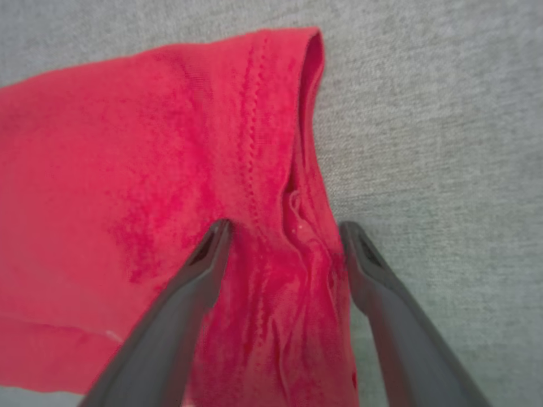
- distance camera to point x=509, y=352: 3.3 in.
- distance camera to point x=197, y=44: 3.7 in.
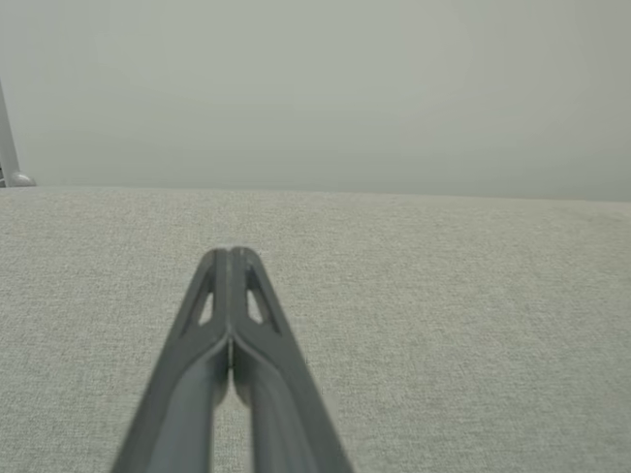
- distance camera to point x=489, y=42: 23.5 in.
- distance camera to point x=112, y=242: 13.1 in.
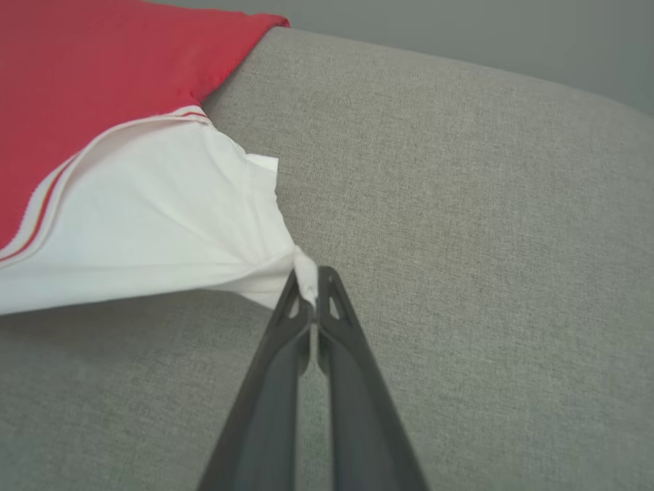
- distance camera to point x=400, y=236: 7.8 in.
- distance camera to point x=14, y=436: 5.5 in.
